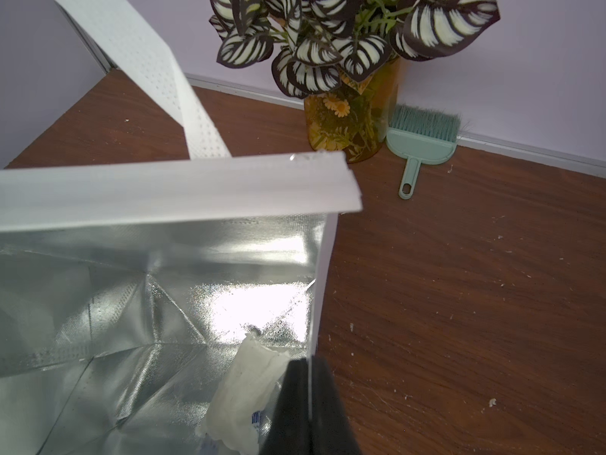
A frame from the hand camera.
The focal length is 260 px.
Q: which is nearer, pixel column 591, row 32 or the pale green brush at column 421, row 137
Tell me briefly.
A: Pixel column 591, row 32 is closer to the camera.
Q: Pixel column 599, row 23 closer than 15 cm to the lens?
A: No.
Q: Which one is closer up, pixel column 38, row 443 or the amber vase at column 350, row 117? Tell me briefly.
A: Pixel column 38, row 443 is closer to the camera.
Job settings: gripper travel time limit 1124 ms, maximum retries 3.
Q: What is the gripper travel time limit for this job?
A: 1124 ms
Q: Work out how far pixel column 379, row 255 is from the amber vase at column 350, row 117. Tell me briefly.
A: Somewhere around 19.4 cm.
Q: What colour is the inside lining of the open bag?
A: The inside lining of the bag is shiny silver.
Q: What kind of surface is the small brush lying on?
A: A dark brown wood-look surface
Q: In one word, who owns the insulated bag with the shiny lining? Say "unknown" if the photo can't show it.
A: Unknown
